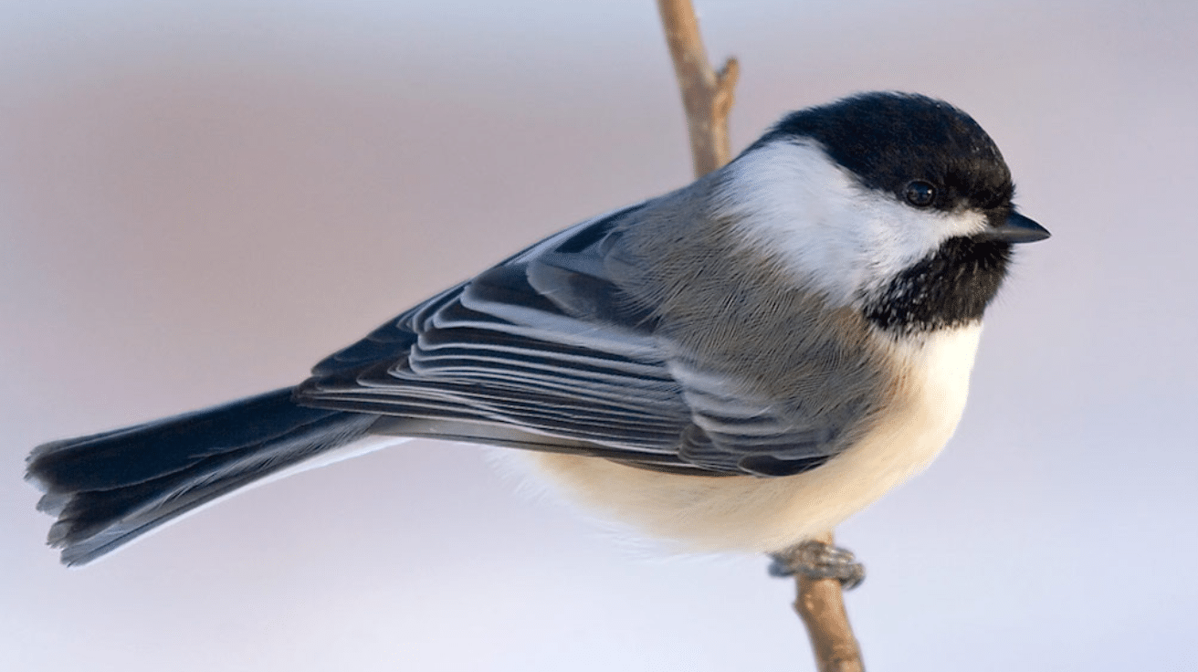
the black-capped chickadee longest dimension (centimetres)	12.5
